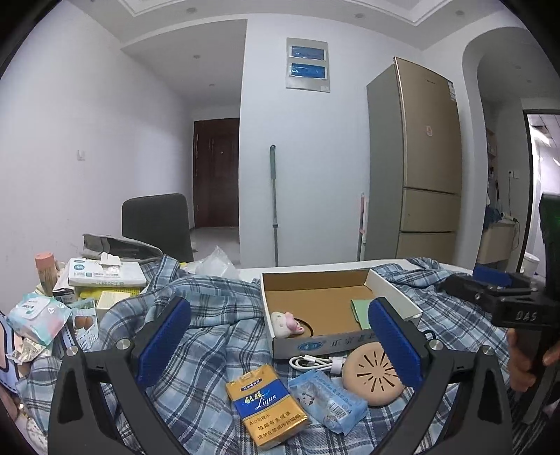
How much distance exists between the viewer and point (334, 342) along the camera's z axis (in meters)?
0.245

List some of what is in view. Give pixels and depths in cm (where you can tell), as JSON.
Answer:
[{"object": "yellow cigarette pack", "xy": [265, 406], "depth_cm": 15.4}, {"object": "mop", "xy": [274, 203], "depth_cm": 146.9}, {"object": "blue plaid shirt", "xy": [209, 315], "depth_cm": 31.0}, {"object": "white cable", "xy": [315, 362]}, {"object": "fridge", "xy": [426, 161], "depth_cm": 96.2}, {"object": "tissue box", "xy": [104, 273], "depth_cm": 30.5}]

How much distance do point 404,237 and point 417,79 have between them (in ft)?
3.241

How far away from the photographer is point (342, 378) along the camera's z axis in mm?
194

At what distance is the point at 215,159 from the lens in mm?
3845

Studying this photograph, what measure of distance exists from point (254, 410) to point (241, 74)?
10.595ft

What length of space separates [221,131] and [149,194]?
6.980 ft

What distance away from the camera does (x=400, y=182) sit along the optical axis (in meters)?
1.059

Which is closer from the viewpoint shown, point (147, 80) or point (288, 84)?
point (288, 84)

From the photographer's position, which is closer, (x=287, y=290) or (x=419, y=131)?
(x=287, y=290)

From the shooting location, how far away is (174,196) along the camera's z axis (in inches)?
37.53

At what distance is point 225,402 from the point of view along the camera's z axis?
0.169 metres

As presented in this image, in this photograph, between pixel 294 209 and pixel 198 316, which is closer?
pixel 198 316

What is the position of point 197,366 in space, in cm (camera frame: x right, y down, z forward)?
(-9.7, 15.4, 20.7)

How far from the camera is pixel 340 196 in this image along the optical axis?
1499mm

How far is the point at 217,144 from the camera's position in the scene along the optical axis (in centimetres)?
377.1

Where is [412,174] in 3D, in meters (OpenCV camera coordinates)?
(0.727, -0.342, 0.986)

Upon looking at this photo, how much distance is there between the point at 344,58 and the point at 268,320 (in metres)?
1.870
